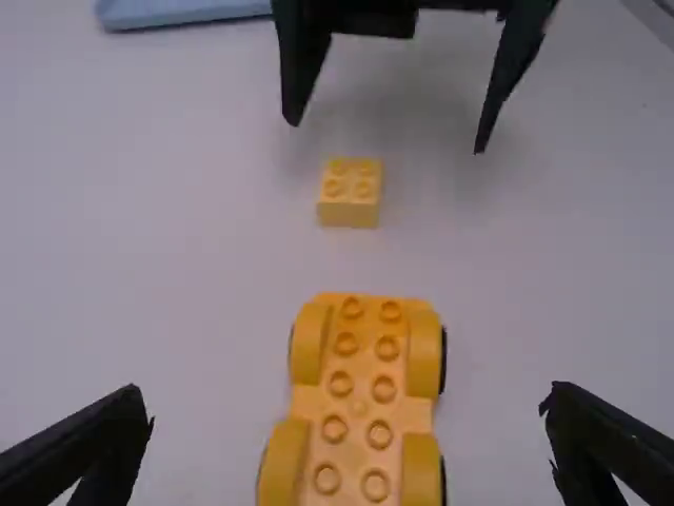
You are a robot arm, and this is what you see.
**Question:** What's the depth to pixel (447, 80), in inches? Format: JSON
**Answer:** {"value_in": 12.2}

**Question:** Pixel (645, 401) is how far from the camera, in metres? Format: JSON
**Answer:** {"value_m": 0.163}

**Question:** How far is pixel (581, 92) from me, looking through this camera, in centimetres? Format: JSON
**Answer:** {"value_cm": 29.2}

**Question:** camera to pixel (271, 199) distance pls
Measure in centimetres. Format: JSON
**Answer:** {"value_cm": 24.4}

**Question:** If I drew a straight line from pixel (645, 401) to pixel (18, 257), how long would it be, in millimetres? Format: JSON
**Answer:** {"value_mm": 316}

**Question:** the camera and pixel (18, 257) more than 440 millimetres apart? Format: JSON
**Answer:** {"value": false}

